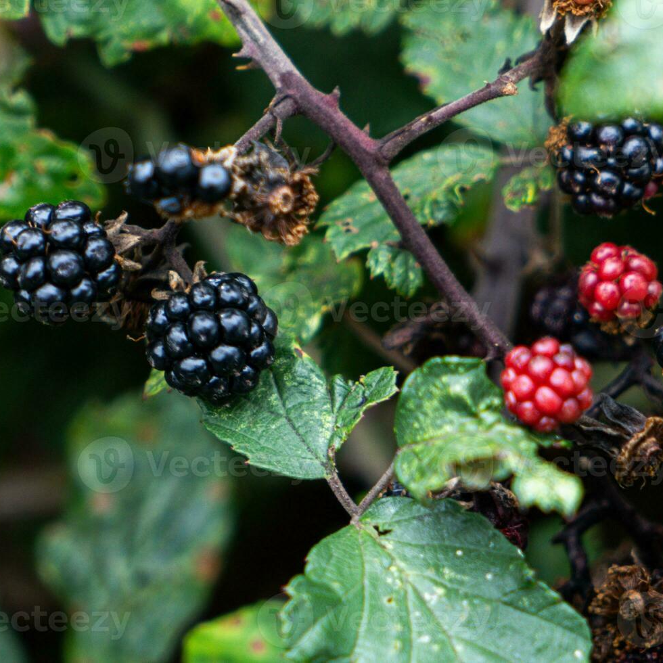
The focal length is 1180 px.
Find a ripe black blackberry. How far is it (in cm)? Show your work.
Pixel: (212, 337)
Opposite edges: (151, 365), (271, 310)
Size in pixels = √((271 − 151)² + (365 − 310)²) = 132 px
Physical size ≈ 1.7 cm
Distance from the camera = focal length × physical size ÷ size in pixels = 1180 × 1.7 ÷ 132 = 15.2 cm
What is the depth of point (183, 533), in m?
0.240
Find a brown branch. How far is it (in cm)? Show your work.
Pixel: (459, 106)
Opposite edges: (380, 149), (541, 60)
Size in pixels = √((541 − 380)² + (149 − 60)²) = 184 px
Physical size ≈ 2.4 cm
Distance from the camera = focal length × physical size ÷ size in pixels = 1180 × 2.4 ÷ 184 = 15.4 cm
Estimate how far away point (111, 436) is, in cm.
24.8
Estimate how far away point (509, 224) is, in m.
0.208
